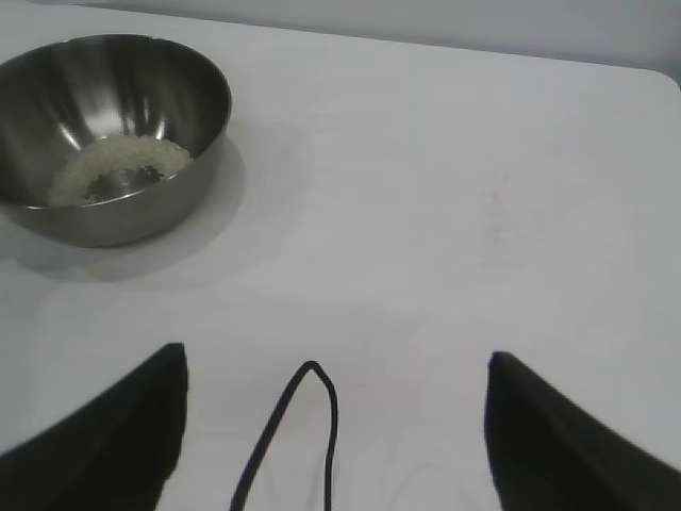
**Question:** What is the distance between the camera and the rice container located at (108,128)?
A: 487 mm
B: 230 mm
C: 108 mm
D: 51 mm
**Answer:** A: 487 mm

**Question:** Estimate how far from the lens the point at (325,203) is.
A: 684 mm
B: 471 mm
C: 992 mm
D: 325 mm
**Answer:** B: 471 mm

**Question:** Please determine whether the point at (241,220) is closer to the camera than the point at (281,328).
A: No
B: Yes
**Answer:** A: No

**Question:** Is the point at (83,249) less than 1000 mm out from the lens?
A: Yes
B: No
**Answer:** A: Yes

**Question:** Which object has the greater depth, the point at (431,474) or the point at (268,130)?
A: the point at (268,130)
B: the point at (431,474)
**Answer:** A: the point at (268,130)

**Question:** The point at (484,100): more than 300 mm from the lens or not?
A: Yes
B: No
**Answer:** A: Yes

